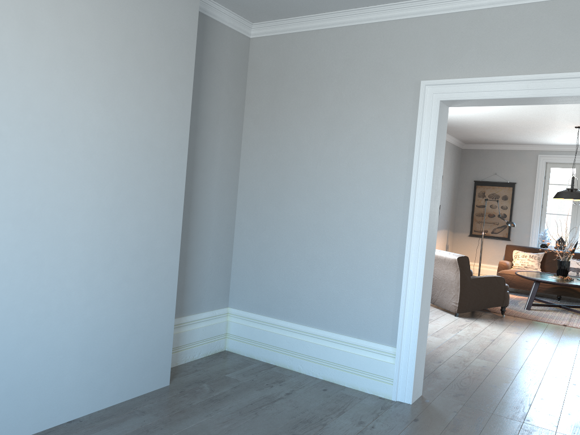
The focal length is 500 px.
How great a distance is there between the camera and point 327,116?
3.84 meters

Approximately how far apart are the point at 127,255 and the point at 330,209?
1.54 m

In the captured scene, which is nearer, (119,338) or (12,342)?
(12,342)

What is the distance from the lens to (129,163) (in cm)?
297

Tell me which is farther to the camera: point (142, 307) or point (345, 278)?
point (345, 278)

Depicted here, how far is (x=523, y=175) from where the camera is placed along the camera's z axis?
9.71m

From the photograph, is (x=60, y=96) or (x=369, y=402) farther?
(x=369, y=402)

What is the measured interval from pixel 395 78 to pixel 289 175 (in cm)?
109

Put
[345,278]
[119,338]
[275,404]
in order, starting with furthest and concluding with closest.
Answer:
1. [345,278]
2. [275,404]
3. [119,338]

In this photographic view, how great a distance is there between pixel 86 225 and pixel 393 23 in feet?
8.08

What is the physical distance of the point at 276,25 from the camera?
4.05m

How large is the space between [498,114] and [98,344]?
19.9ft

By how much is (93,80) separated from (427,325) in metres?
2.68

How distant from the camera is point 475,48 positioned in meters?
3.26

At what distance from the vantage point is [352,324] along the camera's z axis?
3687 millimetres

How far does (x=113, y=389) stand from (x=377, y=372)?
1.75 meters

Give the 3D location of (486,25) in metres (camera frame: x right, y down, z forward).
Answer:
(1.26, -1.21, 3.22)

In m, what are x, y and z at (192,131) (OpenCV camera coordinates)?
(-0.73, -0.62, 3.77)

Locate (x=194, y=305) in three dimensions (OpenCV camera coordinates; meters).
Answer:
(-0.75, 0.72, 3.96)

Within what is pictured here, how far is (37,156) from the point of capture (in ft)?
8.16

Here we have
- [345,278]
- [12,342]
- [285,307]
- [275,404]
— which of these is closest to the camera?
[12,342]

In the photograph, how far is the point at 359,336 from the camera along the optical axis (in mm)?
3654

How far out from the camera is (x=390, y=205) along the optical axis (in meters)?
3.55
